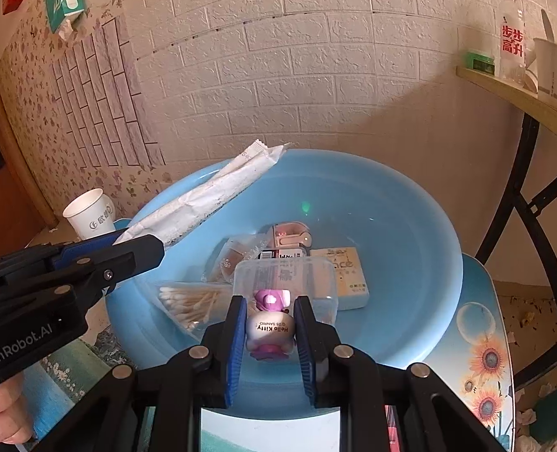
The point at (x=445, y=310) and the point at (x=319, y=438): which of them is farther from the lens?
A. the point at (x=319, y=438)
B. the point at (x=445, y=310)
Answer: A
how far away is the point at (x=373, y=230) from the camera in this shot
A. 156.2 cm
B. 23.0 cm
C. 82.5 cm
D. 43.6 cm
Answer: B
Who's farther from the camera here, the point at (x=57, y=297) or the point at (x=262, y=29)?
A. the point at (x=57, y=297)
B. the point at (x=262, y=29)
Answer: B
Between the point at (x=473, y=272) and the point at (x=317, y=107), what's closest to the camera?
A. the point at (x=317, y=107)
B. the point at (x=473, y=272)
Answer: B
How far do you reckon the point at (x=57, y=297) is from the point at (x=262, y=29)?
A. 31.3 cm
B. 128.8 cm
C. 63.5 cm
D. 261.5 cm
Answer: C
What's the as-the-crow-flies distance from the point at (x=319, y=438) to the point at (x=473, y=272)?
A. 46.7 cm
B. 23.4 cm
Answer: B
